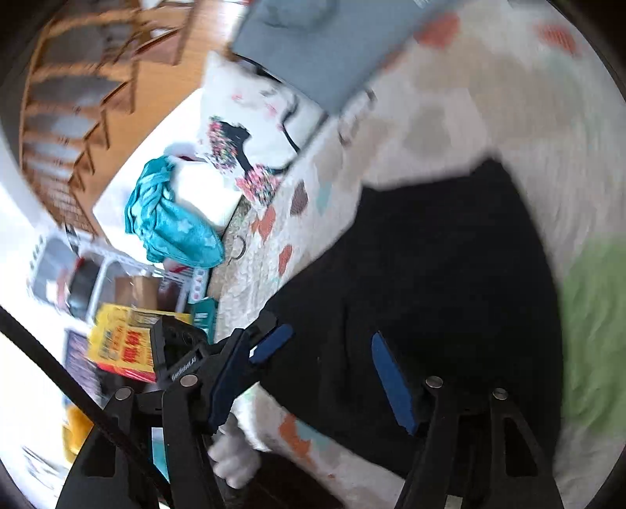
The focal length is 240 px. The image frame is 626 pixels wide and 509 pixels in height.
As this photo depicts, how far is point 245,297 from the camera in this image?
0.611m

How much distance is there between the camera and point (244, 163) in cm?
52.5

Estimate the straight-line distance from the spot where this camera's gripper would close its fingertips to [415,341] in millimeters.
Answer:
72

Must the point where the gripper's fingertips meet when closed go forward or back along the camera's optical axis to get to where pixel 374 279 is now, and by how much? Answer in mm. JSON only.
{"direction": "forward", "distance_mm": 62}

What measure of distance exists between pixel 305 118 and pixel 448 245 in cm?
40.6

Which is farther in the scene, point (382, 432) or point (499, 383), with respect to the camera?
point (382, 432)

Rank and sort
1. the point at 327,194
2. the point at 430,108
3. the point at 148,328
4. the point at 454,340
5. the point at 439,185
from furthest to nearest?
the point at 148,328 > the point at 327,194 > the point at 430,108 > the point at 439,185 > the point at 454,340

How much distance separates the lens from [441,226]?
5.67 inches

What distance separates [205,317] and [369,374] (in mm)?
660

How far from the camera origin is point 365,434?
0.150m

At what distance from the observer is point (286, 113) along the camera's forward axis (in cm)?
40.8

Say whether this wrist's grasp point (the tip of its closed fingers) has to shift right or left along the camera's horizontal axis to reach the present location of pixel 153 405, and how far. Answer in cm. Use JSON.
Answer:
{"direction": "left", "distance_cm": 5.9}

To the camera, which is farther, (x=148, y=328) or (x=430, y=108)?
(x=148, y=328)

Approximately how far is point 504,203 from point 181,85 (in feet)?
2.839

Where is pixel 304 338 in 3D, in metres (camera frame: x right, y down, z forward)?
(-0.005, 0.078, 0.267)

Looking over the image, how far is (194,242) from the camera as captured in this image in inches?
30.51

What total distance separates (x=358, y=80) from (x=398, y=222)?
1.000 feet

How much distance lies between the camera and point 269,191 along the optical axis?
573mm

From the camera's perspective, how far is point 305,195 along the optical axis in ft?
1.434

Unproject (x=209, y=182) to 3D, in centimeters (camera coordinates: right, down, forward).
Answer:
(-34.7, -30.5, 74.8)

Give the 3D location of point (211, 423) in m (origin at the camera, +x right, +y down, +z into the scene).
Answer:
(-0.031, 0.049, 0.061)

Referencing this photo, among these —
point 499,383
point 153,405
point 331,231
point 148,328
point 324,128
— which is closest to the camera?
point 153,405

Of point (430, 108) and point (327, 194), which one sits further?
point (327, 194)

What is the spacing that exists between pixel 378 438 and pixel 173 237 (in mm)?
830

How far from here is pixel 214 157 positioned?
57.5 cm

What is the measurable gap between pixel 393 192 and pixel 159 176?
2.624ft

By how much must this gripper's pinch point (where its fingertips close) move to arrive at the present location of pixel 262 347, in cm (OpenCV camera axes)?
(-4.9, 4.4, 10.9)
